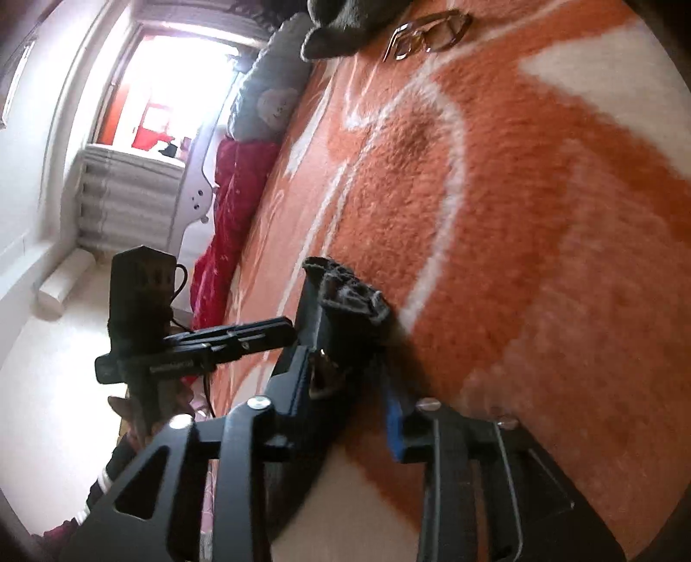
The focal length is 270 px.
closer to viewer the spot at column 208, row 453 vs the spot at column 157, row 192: the spot at column 208, row 453
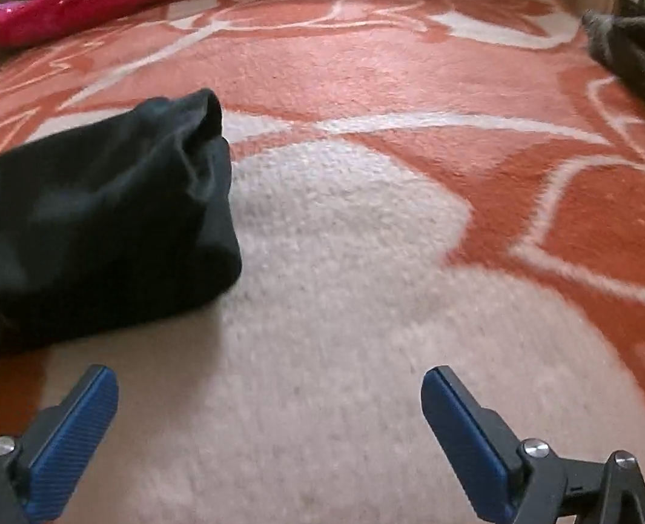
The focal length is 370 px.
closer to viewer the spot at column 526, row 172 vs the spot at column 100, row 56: the spot at column 526, row 172
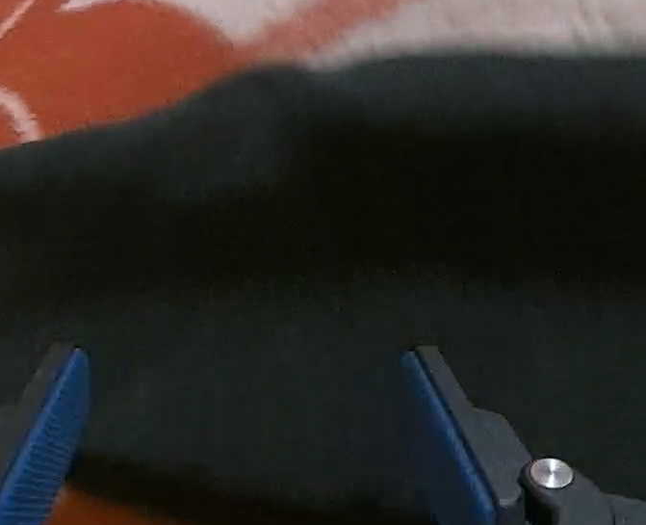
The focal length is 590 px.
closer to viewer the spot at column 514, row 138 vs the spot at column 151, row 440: the spot at column 514, row 138
